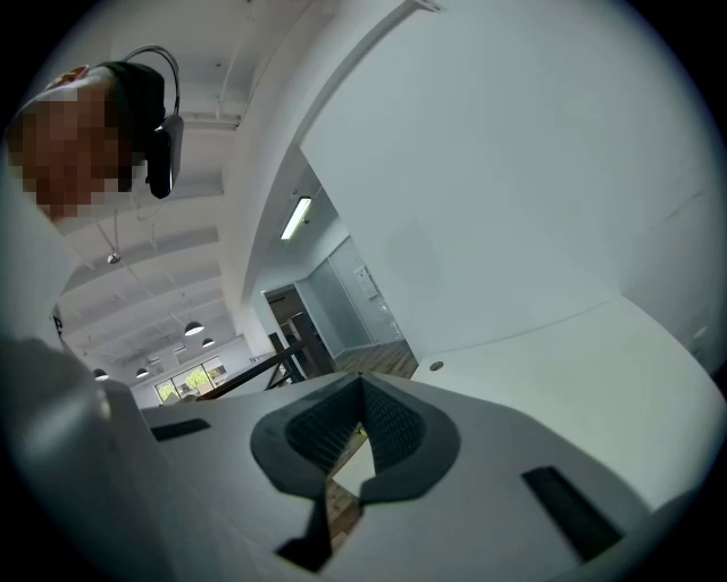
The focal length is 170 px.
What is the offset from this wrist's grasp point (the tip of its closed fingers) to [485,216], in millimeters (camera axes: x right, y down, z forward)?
(405, -290, 356)

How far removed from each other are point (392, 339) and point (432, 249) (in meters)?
3.466

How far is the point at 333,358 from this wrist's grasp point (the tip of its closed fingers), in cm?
500.7

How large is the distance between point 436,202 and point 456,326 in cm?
48.4

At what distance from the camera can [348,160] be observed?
0.709 m

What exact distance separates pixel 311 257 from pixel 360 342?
2.611 meters

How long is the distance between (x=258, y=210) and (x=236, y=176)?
0.829m

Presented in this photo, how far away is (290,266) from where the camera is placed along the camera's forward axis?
178.42 inches

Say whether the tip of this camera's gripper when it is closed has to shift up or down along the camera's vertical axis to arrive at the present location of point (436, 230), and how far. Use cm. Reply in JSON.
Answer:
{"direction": "up", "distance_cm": 27.0}

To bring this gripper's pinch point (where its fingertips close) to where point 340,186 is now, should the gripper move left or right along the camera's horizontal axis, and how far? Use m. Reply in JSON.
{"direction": "left", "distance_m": 0.106}

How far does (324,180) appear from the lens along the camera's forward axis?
839 millimetres

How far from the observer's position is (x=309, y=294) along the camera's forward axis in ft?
16.107

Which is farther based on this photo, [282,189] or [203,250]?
[203,250]

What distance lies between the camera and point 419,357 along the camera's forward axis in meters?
0.802

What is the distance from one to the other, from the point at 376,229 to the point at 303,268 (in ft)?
14.530

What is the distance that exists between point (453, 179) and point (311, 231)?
12.791 ft

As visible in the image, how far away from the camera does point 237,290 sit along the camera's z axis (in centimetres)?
294.7

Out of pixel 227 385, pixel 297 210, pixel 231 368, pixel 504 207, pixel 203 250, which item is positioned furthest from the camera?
pixel 231 368

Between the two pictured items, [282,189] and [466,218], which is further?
[282,189]

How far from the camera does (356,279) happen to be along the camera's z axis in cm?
385.2

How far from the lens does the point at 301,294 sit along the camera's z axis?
4.772 m

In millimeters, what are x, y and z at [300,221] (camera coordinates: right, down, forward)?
(-1223, -1348, 3138)

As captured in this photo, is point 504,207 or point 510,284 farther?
point 510,284

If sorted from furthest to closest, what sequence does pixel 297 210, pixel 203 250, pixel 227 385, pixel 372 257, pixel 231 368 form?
pixel 231 368 → pixel 203 250 → pixel 297 210 → pixel 227 385 → pixel 372 257

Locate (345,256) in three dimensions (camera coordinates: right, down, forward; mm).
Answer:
(-379, -750, 3810)

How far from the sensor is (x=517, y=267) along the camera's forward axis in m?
0.444

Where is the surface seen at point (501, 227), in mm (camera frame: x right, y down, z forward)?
(442, -196, 442)
